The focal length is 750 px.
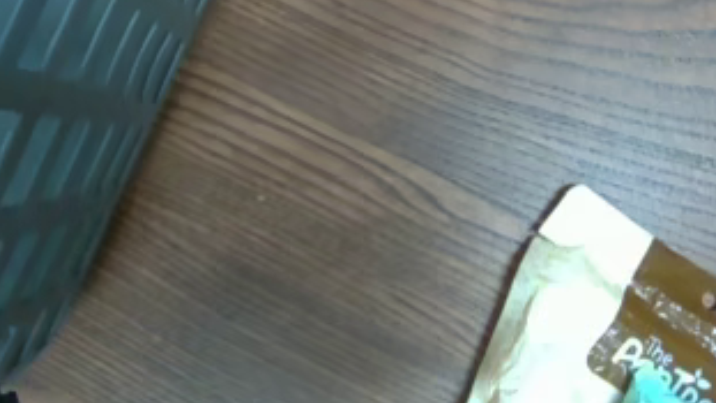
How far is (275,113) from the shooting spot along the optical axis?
334 mm

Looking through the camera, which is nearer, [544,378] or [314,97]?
[544,378]

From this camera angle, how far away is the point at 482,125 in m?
0.33

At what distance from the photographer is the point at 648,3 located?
32.1cm

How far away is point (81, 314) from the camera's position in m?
0.34

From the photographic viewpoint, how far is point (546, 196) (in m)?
0.33

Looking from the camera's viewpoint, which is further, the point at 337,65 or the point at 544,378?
the point at 337,65

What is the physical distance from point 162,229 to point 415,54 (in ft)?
0.45

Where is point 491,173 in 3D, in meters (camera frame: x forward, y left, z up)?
(0.328, -0.059, 0.013)

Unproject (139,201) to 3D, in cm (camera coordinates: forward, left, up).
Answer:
(34.0, 9.9, 0.0)

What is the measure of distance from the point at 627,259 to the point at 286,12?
0.18 m

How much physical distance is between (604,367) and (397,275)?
94 mm

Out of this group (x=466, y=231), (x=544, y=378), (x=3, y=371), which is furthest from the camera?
(x=466, y=231)

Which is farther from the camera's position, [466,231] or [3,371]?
[466,231]

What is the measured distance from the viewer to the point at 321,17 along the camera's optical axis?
1.088 ft

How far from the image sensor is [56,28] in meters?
0.19

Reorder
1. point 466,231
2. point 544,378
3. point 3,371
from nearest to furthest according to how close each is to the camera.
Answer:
point 3,371 < point 544,378 < point 466,231

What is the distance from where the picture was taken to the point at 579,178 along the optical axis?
32.5 cm

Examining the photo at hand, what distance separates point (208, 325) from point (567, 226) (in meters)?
0.16

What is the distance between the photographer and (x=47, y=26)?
0.606 feet

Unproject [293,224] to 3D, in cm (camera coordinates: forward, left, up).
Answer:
(33.5, 2.8, -1.0)

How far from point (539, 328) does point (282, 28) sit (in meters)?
0.17

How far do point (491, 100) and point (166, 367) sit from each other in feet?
0.61
